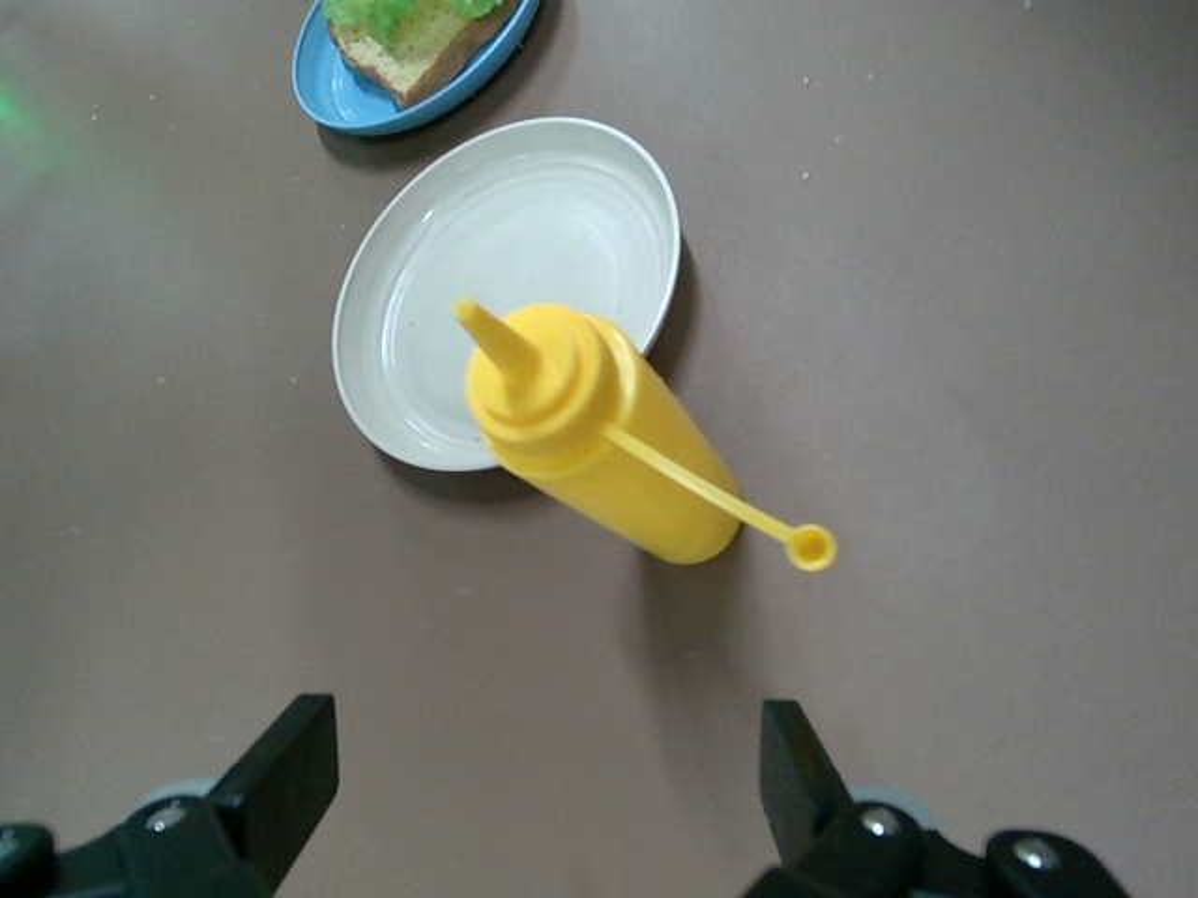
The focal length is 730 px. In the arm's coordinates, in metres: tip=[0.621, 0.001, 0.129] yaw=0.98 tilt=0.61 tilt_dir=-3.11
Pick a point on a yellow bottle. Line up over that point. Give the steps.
Yellow bottle: pixel (571, 410)
Spot straight below the gripper: (706, 719)
Gap right in the picture ≈ 0.012 m (measured parallel to the ground, though from here the point appears left of the landing spot)
Gap up in the picture ≈ 0.067 m
Picture right, in the arm's axes = (cos(yaw), sin(yaw)) = (cos(0.98), sin(0.98)) = (0.557, 0.830)
Picture up, in the arm's axes = (-sin(yaw), cos(yaw)) = (-0.830, 0.557)
Move = gap right * picture right + gap up * picture up = 0.012 * (0.557, 0.830) + 0.067 * (-0.830, 0.557) = (-0.049, 0.047) m
Target = tip + move = (0.621, 0.001) + (-0.049, 0.047) = (0.572, 0.048) m
Distance to move = sqrt((-0.049)^2 + 0.047^2) = 0.068 m
Lined up to begin with (within 0.02 m)? 0.068 >= 0.02, so no
